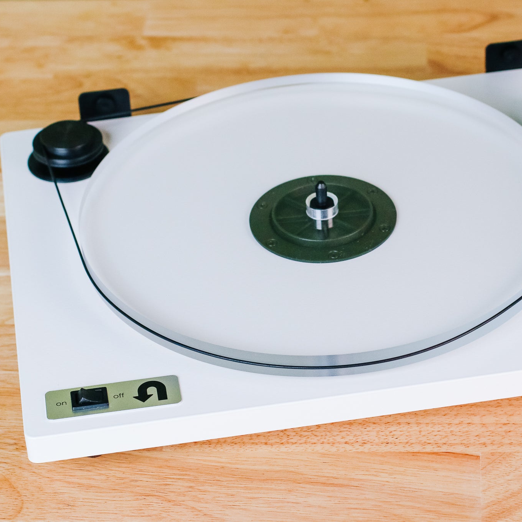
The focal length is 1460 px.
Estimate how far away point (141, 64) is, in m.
1.234
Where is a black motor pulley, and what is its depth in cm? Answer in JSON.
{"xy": [67, 151], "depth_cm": 99.2}
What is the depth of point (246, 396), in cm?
83.4
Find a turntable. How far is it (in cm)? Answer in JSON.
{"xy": [352, 253], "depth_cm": 91.3}
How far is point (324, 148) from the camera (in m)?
1.011
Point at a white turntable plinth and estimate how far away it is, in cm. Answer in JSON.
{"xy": [489, 367], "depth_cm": 84.5}
